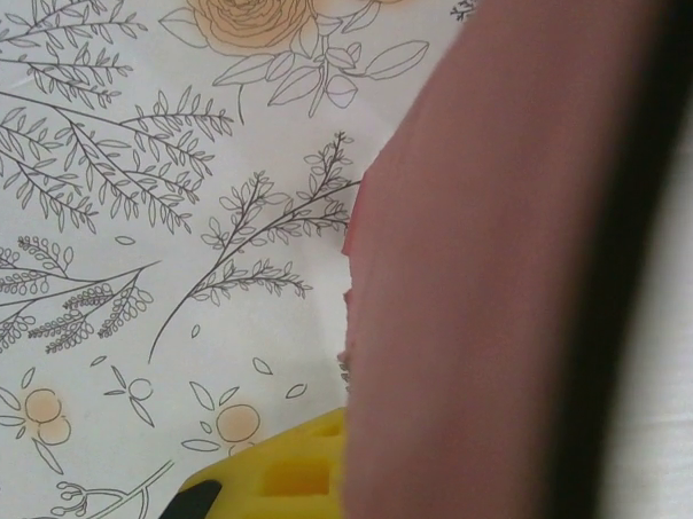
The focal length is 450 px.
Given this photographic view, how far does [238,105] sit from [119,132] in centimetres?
3.6

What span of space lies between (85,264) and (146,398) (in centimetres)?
4.3

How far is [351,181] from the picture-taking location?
0.131 metres

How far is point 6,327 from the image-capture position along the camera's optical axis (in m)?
0.132

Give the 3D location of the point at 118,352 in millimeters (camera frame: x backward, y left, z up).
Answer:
(-131, 67, -27)

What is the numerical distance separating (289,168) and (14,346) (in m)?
0.097

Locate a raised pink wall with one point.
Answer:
(485, 275)

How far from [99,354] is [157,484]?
42 mm

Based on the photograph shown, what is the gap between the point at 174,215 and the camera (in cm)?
13.2

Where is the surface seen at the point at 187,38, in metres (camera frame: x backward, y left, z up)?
(-0.133, 0.047, 0.066)

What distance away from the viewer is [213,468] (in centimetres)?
6.8

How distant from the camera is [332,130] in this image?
0.132 m

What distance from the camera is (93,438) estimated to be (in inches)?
5.15

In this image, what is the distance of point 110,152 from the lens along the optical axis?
0.434ft

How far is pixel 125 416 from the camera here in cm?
13.1
